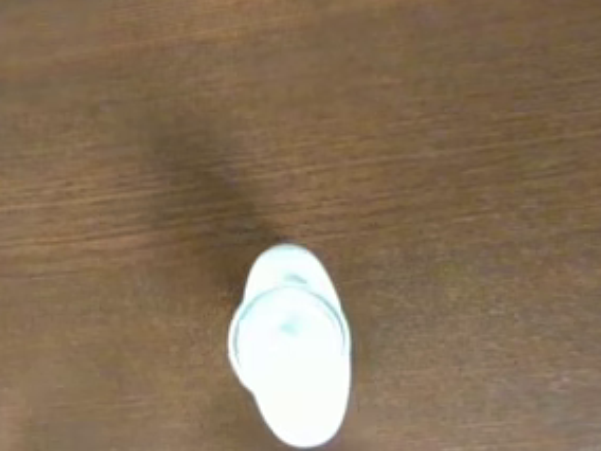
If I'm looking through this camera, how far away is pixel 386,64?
32.6 centimetres
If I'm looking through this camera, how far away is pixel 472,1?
33.0 centimetres
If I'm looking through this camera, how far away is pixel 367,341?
30.6 centimetres
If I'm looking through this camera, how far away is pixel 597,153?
31.7 centimetres
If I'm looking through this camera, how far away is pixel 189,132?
32.4 centimetres
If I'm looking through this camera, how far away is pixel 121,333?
30.9 centimetres
